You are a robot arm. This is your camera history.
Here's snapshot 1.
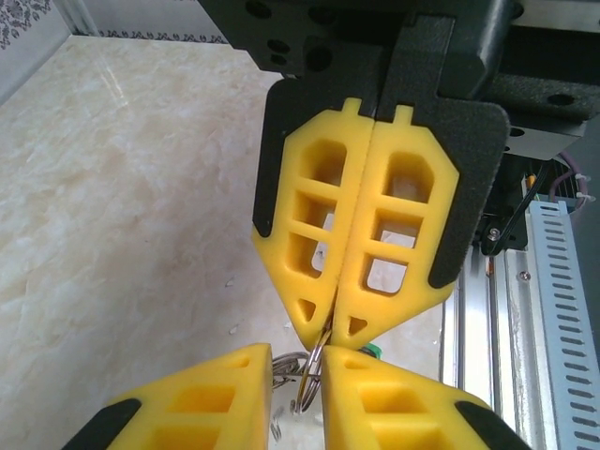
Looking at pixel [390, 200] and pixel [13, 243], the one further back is pixel [13, 243].
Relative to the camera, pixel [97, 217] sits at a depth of 46 cm.
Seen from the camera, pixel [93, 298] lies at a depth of 39 cm.
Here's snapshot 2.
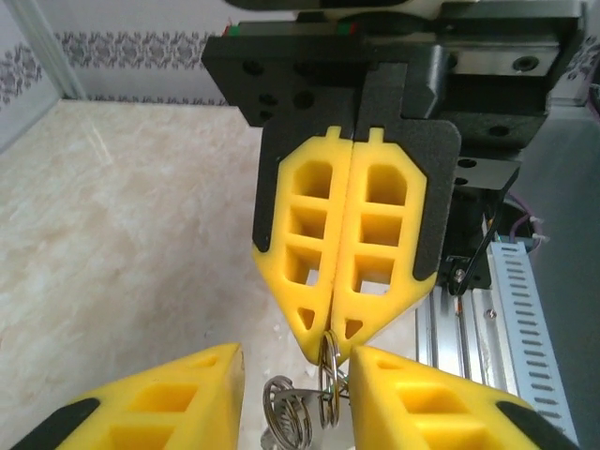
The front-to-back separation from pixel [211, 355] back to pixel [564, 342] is 28 cm.
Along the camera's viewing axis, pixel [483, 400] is 6 cm out.
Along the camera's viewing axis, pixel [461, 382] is 7 cm out.
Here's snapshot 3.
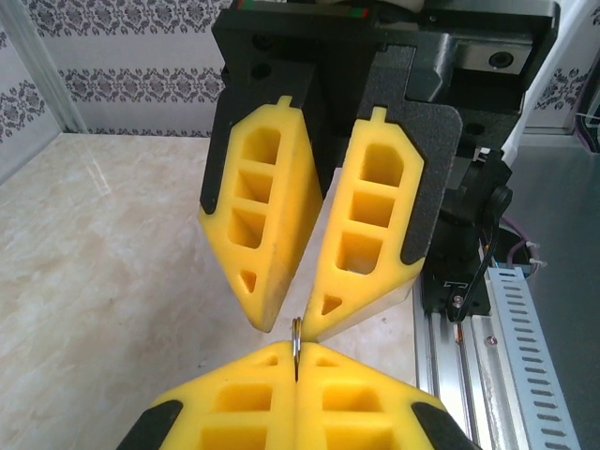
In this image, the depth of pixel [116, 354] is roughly 40 cm.
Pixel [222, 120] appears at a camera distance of 11 cm.
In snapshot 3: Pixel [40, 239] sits 54 cm from the camera.
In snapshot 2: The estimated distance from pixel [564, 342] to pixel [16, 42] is 99 cm.
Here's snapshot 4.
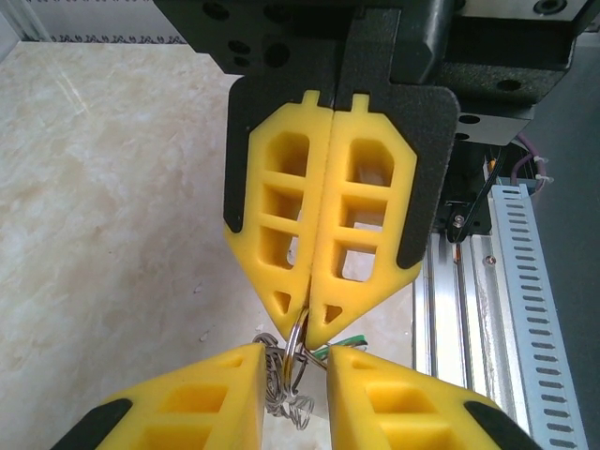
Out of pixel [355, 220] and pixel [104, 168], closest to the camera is pixel [355, 220].
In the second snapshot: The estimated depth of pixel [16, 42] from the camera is 70 cm.
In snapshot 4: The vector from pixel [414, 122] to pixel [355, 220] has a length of 3 cm.
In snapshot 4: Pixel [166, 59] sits 61 cm from the camera.
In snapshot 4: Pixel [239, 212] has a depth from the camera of 10 cm.
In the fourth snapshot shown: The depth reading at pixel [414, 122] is 8 cm.
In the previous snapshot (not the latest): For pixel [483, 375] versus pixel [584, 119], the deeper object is pixel [584, 119].
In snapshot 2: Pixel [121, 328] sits 41 cm from the camera.
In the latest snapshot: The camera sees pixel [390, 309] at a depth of 35 cm.
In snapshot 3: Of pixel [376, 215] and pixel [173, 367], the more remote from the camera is pixel [173, 367].
